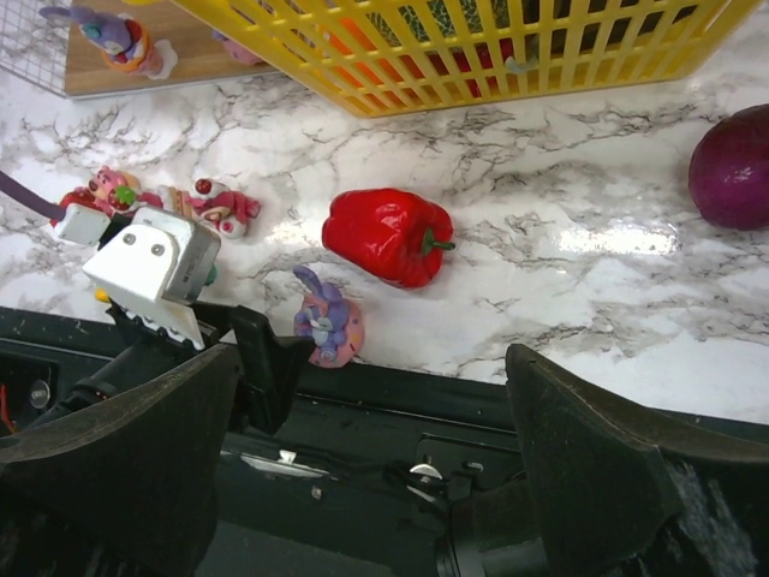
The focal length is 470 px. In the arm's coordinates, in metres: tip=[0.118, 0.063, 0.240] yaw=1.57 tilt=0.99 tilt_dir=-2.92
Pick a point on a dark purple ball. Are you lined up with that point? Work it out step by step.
Dark purple ball: pixel (733, 180)
Going straight down, the gripper lands at: (476, 337)
Error right in the picture ≈ 0.161 m
Error up in the picture ≈ 0.092 m
Picture right, in the arm's axes = (cos(yaw), sin(yaw)) = (cos(1.57), sin(1.57)) = (0.001, 1.000)
Picture up, in the arm's axes = (-sin(yaw), cos(yaw)) = (-1.000, 0.001)
Move = error right × picture right + error up × picture up = 0.161 × (0.001, 1.000) + 0.092 × (-1.000, 0.001) = (-0.092, 0.161) m
New position = tip + move = (0.118, 0.063) + (-0.092, 0.161) = (0.026, 0.224) m
Length of the move = √((-0.092)² + 0.161²) = 0.185 m
Lined up (within 0.02 m)? 0.185 ≥ 0.02, so no
